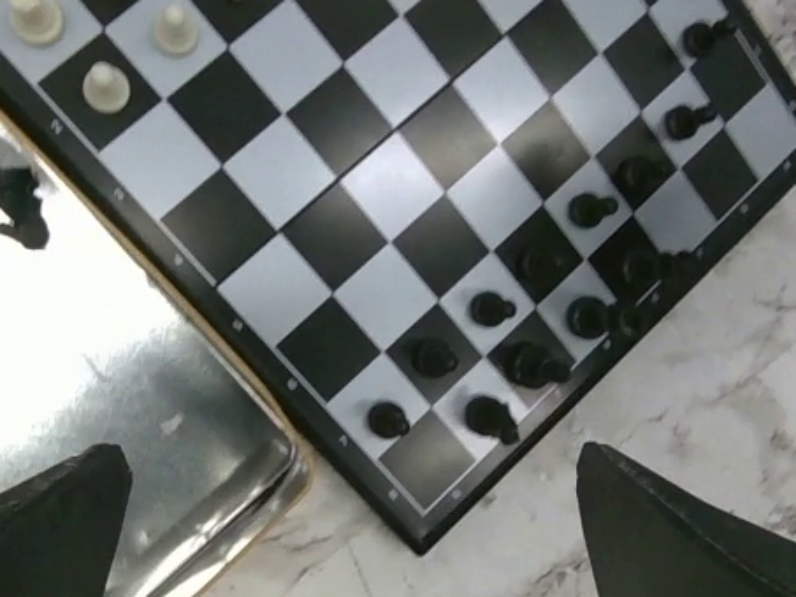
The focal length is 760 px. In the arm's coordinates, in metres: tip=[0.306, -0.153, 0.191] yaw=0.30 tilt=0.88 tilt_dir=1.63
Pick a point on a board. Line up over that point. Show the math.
Board: at (340, 165)
Going straight down, the gripper lands at: (267, 407)
Gap right in the picture: about 0.033 m
Gap up in the picture: about 0.093 m
Picture right, in the arm's axes = (cos(yaw), sin(yaw)) = (cos(0.30), sin(0.30)) = (0.955, 0.296)
Picture up, in the arm's axes = (-sin(yaw), cos(yaw)) = (-0.296, 0.955)
Move = gap right * picture right + gap up * picture up = 0.033 * (0.955, 0.296) + 0.093 * (-0.296, 0.955) = (0.004, 0.099) m
Goal = tip + move = (0.306, -0.153) + (0.004, 0.099) = (0.310, -0.054) m
Distance to move = sqrt(0.004^2 + 0.099^2) = 0.099 m
Lined up already (within 0.02 m)? 0.099 >= 0.02, so no
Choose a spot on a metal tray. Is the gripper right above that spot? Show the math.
Metal tray: at (60, 359)
Going straight down, the gripper lands at: (267, 407)
Gap right in the picture: about -0.074 m
Gap up in the picture: about 0.018 m
Picture right, in the arm's axes = (cos(yaw), sin(yaw)) = (cos(0.30), sin(0.30)) = (0.955, 0.296)
Picture up, in the arm's axes = (-sin(yaw), cos(yaw)) = (-0.296, 0.955)
Move = gap right * picture right + gap up * picture up = -0.074 * (0.955, 0.296) + 0.018 * (-0.296, 0.955) = (-0.076, -0.005) m
Goal = tip + move = (0.306, -0.153) + (-0.076, -0.005) = (0.230, -0.158) m
Distance to move = sqrt((-0.076)^2 + (-0.005)^2) = 0.076 m
Lined up (within 0.02 m)? 0.076 >= 0.02, so no
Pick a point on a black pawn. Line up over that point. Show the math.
Black pawn: at (687, 118)
Going straight down, the gripper lands at: (267, 407)
Gap right in the picture: about 0.188 m
Gap up in the picture: about 0.122 m
Picture right, in the arm's axes = (cos(yaw), sin(yaw)) = (cos(0.30), sin(0.30)) = (0.955, 0.296)
Picture up, in the arm's axes = (-sin(yaw), cos(yaw)) = (-0.296, 0.955)
Move = gap right * picture right + gap up * picture up = 0.188 * (0.955, 0.296) + 0.122 * (-0.296, 0.955) = (0.143, 0.172) m
Goal = tip + move = (0.306, -0.153) + (0.143, 0.172) = (0.449, 0.019) m
Distance to move = sqrt(0.143^2 + 0.172^2) = 0.224 m
Lined up already (within 0.02 m)? 0.224 >= 0.02, so no
